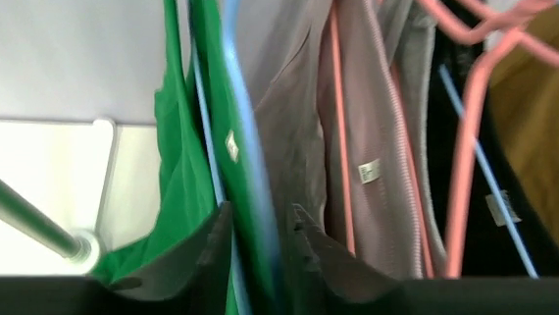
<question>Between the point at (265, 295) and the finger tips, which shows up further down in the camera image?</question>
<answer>the point at (265, 295)</answer>
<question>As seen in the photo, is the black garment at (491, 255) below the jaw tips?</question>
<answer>yes</answer>
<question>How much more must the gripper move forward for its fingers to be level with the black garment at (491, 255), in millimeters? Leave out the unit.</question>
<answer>32</answer>
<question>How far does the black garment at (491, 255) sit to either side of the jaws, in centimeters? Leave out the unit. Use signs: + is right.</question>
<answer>+14.5</answer>
